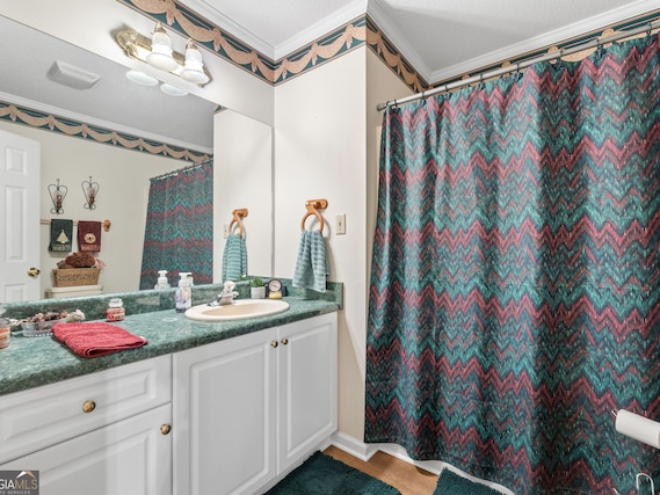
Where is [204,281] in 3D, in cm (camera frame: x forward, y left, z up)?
(189, 74, -20)

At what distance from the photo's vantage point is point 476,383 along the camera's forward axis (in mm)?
1563

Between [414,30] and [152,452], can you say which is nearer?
[152,452]

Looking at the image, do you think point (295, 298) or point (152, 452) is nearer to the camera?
point (152, 452)

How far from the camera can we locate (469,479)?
5.25 ft

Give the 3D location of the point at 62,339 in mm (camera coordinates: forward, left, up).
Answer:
(1065, 879, -301)

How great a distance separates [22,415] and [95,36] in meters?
1.53

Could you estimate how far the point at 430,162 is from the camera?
5.64 ft

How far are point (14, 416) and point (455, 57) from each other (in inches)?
114

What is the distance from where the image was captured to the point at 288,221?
213cm

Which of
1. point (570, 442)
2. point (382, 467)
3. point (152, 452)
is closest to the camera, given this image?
point (152, 452)

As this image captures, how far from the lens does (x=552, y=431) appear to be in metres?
1.40

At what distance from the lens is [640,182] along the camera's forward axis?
123 cm

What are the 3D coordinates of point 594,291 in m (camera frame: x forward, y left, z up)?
(1.32, -1.12, -0.19)

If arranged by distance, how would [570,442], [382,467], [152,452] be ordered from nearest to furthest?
[152,452]
[570,442]
[382,467]

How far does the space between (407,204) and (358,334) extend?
796 mm

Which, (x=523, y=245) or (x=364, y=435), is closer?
(x=523, y=245)

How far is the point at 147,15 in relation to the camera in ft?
5.31

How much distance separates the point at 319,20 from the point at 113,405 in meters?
2.17

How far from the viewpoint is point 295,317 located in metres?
1.58

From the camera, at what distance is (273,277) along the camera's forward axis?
217cm

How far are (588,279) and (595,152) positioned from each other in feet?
1.79

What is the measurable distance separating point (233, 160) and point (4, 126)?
1041mm
